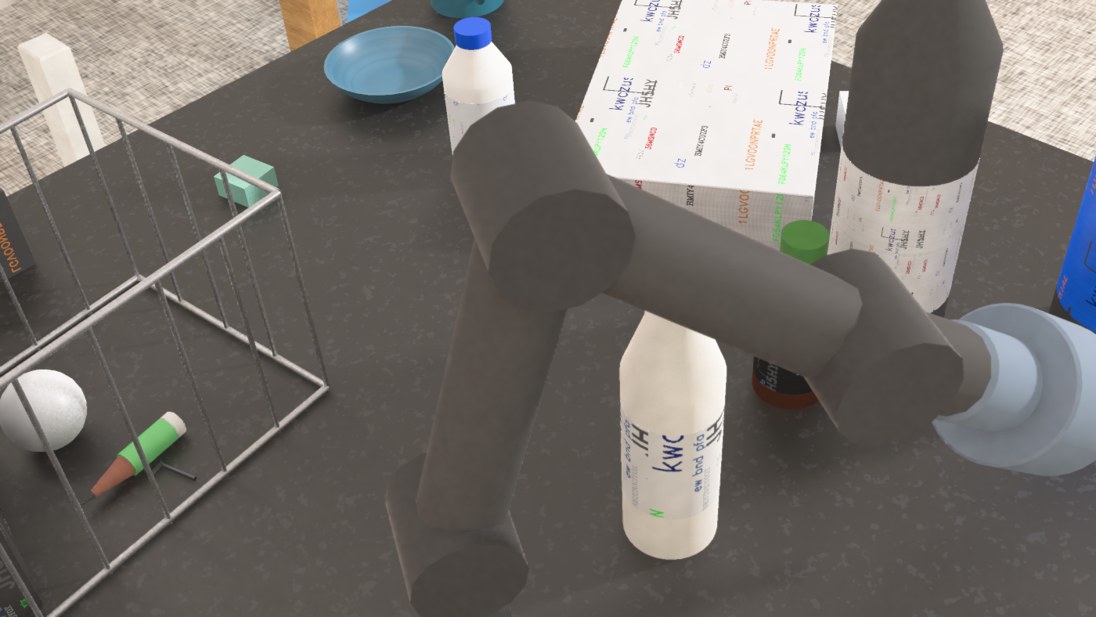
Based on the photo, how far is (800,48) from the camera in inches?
42.64

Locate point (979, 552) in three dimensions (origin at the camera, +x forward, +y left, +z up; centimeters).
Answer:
(75.0, -26.5, -15.0)

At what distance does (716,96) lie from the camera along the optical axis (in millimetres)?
1033

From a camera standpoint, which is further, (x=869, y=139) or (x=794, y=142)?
(x=794, y=142)

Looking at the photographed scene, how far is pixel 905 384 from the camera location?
49.8 cm

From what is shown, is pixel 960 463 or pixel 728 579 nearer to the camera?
pixel 728 579

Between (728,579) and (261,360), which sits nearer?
(728,579)

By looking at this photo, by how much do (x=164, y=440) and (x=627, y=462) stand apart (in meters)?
0.332

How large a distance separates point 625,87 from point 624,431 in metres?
0.432

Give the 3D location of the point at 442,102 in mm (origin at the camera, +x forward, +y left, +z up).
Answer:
(1160, 100, 196)

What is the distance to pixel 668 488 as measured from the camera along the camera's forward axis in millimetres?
712

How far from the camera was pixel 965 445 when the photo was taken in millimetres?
611

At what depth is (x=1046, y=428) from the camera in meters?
0.583

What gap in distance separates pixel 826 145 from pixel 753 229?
16.4 cm

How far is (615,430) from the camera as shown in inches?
33.07

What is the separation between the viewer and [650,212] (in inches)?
18.65

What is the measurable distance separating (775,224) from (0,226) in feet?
2.012
